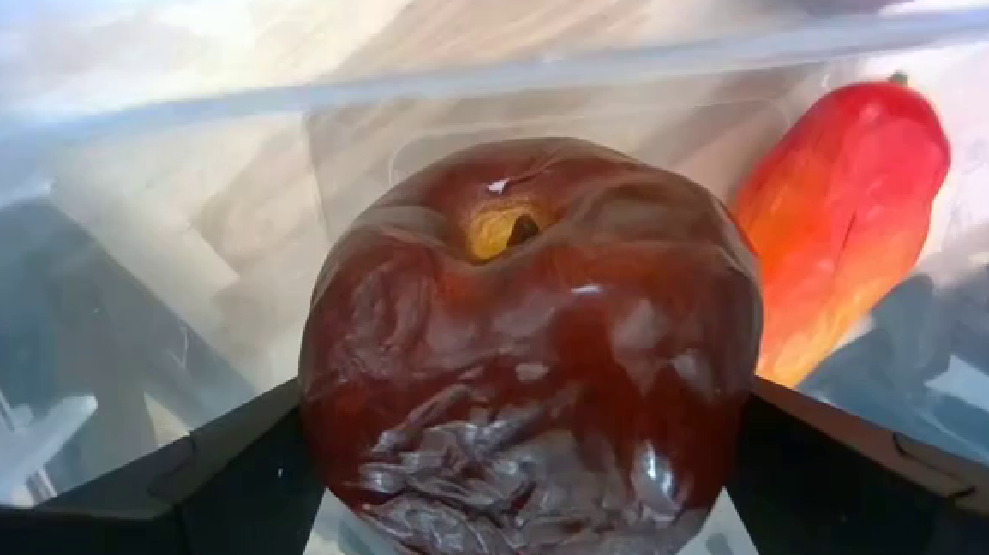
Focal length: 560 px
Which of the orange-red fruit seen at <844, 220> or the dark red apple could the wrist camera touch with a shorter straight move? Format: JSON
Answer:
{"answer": "the dark red apple"}
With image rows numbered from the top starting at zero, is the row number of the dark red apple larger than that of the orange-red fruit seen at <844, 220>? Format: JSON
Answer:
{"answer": "yes"}
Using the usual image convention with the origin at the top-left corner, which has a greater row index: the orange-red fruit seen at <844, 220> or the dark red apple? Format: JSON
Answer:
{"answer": "the dark red apple"}
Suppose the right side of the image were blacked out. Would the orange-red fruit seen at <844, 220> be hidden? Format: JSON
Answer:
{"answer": "yes"}
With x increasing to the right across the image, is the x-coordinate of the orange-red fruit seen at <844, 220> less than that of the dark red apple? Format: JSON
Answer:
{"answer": "no"}
